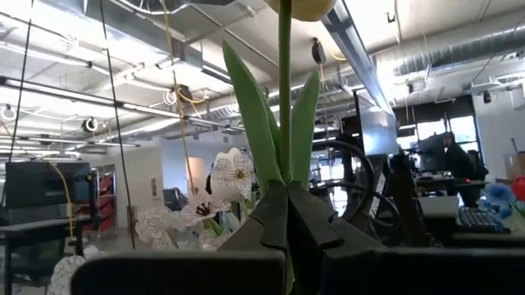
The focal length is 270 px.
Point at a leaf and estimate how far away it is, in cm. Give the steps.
Pixel: (303, 111)
Opposite edges: (291, 128), (313, 130)
Apparent size = √((313 − 291)² + (130 − 128)²) = 22 px
Actual size ≈ 1.0 cm
Depth = focal length × actual size / apparent size = 270 × 1.0 / 22 = 12.3 cm
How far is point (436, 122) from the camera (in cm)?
407.4
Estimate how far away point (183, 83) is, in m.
4.069
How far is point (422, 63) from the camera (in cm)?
330.1
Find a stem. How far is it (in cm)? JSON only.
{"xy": [285, 171], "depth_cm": 11.1}
